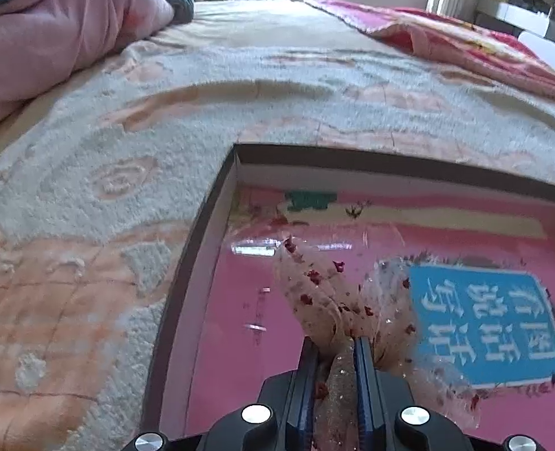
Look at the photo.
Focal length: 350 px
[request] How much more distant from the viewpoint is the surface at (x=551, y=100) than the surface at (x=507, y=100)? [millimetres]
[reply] ~100 millimeters.
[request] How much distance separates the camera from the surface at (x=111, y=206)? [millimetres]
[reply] ~262 millimeters.
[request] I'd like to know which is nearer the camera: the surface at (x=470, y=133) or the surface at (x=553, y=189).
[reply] The surface at (x=553, y=189).
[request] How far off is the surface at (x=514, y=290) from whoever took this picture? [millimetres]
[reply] ~183 millimeters.
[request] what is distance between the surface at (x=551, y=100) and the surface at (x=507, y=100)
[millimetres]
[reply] ~256 millimeters.
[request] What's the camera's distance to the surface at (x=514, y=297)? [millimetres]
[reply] ~178 millimeters.
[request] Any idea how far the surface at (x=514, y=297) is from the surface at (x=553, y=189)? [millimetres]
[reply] ~128 millimeters.
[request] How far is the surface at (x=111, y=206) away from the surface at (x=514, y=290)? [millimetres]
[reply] ~304 millimeters.
